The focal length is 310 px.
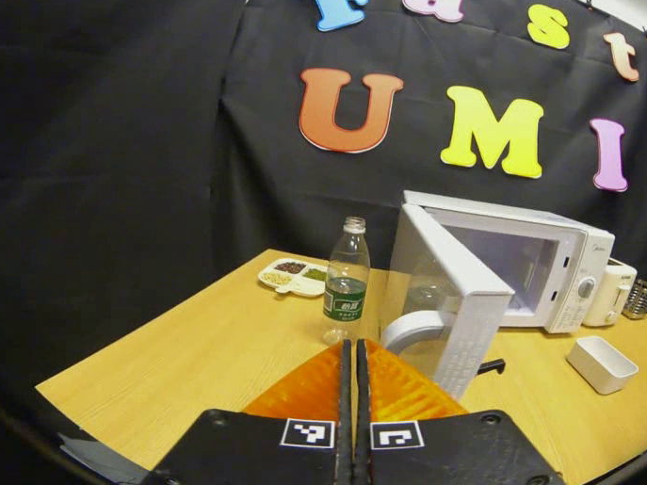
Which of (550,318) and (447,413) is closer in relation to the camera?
(447,413)

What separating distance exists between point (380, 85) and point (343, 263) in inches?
26.96

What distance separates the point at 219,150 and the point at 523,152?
3.046ft

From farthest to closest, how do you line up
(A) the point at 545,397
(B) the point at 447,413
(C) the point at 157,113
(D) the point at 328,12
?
(D) the point at 328,12, (C) the point at 157,113, (A) the point at 545,397, (B) the point at 447,413

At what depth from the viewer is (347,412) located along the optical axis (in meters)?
0.086

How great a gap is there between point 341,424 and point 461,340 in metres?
0.085

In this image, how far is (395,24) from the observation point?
70.7 centimetres

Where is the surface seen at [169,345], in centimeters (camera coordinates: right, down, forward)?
(-21.8, 16.6, 36.0)

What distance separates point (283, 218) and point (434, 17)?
91.4 cm

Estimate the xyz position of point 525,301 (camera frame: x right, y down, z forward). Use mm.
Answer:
(387, 145, 486)

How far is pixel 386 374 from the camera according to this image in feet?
0.368

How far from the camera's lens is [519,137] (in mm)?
728

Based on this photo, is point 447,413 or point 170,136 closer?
point 447,413

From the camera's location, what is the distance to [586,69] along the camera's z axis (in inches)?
22.52

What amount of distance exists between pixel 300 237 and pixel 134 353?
0.630 meters

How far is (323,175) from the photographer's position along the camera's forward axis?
839mm

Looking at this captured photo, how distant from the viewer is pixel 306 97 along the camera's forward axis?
0.794 meters

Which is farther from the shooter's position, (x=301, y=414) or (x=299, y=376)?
(x=299, y=376)

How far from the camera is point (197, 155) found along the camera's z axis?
0.769 meters

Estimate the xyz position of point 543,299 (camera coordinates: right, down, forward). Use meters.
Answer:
(0.388, 0.130, 0.428)

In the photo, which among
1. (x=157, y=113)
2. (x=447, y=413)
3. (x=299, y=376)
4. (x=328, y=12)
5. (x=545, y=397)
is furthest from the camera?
(x=328, y=12)

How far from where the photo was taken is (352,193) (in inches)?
33.16

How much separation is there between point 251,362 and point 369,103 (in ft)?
2.623
